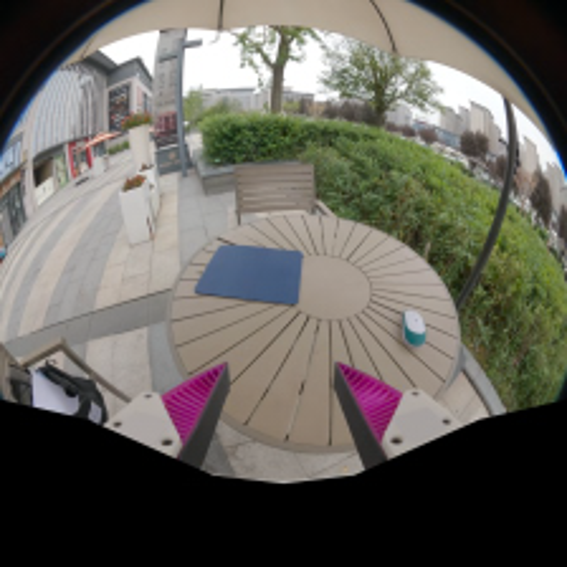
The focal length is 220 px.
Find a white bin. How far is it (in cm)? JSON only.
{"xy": [137, 206], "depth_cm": 179.8}
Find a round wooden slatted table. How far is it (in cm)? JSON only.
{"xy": [317, 330], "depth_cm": 46.4}
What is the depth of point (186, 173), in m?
3.867
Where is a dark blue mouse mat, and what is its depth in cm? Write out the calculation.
Position in the image: (251, 274)
Edges: (205, 268), (298, 278)
Size in pixels = √((298 - 205)² + (278 - 268)²) = 94 px
Real size ≈ 25.5 cm
Distance from the camera = focal length × real size / size in pixels = 220 × 25.5 / 94 = 59.7 cm
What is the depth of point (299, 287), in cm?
55.1
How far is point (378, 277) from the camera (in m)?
0.591
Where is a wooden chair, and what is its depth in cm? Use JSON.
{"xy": [277, 188], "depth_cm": 120.7}
